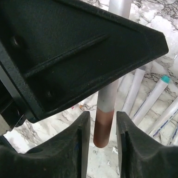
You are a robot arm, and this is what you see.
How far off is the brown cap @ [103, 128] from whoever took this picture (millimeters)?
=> Roughly 126 millimeters
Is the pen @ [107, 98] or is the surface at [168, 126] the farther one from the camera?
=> The surface at [168, 126]
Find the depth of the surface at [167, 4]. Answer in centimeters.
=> Roughly 23.1 centimeters
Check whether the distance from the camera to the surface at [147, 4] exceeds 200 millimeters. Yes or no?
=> Yes
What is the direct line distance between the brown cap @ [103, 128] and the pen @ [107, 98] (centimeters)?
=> Roughly 2.4 centimeters
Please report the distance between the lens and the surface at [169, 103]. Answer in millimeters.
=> Roughly 236 millimeters
